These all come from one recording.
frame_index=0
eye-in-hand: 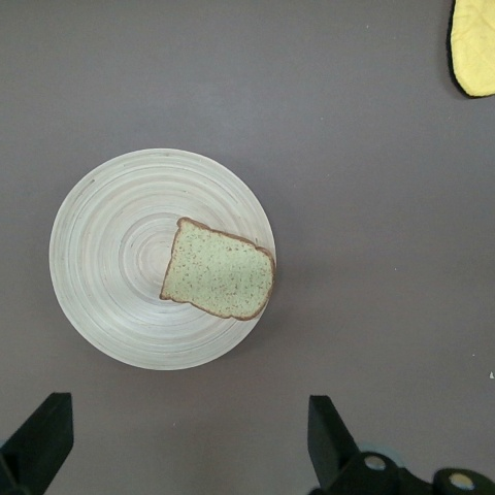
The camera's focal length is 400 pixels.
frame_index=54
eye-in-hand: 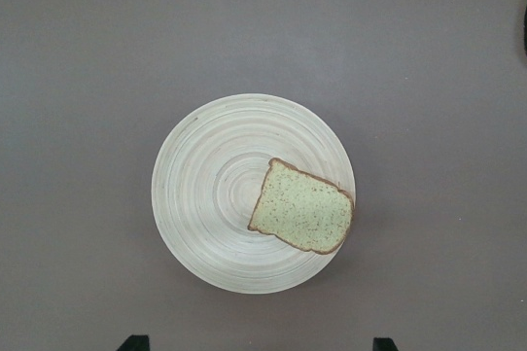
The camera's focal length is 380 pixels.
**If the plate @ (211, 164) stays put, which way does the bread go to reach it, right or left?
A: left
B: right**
A

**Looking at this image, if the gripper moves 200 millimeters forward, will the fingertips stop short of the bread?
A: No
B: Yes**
B

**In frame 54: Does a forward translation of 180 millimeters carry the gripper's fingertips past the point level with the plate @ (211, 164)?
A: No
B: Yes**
A

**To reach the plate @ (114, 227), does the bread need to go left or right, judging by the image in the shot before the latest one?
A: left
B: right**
A

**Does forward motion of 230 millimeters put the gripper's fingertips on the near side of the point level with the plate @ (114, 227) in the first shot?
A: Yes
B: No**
A

